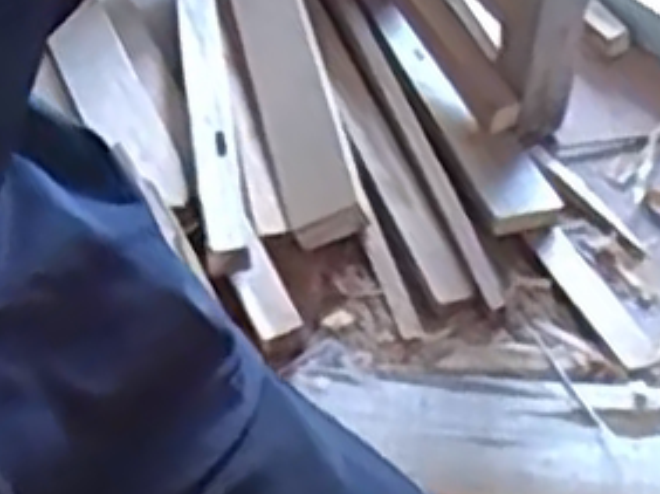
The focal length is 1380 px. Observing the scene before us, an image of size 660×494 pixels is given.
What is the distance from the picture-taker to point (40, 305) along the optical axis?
420 mm

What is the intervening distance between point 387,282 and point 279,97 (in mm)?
258

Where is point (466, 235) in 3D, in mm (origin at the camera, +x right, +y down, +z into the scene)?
(135, -12, 1362)

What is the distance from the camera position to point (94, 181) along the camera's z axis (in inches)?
18.19

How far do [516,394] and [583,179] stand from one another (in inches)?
11.00

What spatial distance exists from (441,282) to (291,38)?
35.2 centimetres

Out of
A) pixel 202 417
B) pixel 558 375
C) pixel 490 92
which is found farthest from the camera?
pixel 490 92

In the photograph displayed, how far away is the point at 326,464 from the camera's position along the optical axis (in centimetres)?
45.9

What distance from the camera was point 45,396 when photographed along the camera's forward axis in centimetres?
41.2

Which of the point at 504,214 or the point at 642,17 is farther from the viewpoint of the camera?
the point at 642,17

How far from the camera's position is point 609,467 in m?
1.230

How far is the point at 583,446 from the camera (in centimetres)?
123.8

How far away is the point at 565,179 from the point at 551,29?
175 mm

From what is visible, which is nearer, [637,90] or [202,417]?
[202,417]

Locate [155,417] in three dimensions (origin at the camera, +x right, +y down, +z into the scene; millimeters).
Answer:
(-55, 54, 435)

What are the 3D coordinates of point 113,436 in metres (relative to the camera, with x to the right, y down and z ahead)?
(-0.067, 0.058, 0.425)

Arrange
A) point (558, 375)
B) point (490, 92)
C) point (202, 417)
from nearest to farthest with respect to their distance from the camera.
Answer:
point (202, 417) < point (558, 375) < point (490, 92)

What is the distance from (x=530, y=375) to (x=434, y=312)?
4.35 inches

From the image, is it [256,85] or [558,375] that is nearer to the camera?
[558,375]

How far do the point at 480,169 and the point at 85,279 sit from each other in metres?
1.000

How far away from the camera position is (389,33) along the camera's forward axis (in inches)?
59.37

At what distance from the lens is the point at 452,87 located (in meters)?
1.449

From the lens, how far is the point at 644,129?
1494mm
